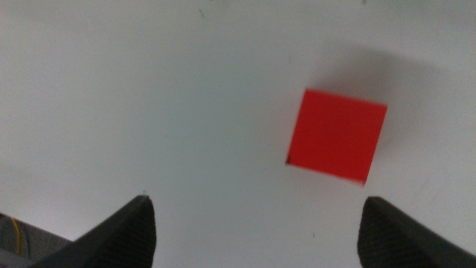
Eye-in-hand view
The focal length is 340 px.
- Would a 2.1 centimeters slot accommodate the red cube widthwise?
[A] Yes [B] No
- B
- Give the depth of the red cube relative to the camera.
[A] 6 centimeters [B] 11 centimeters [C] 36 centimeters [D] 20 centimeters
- D
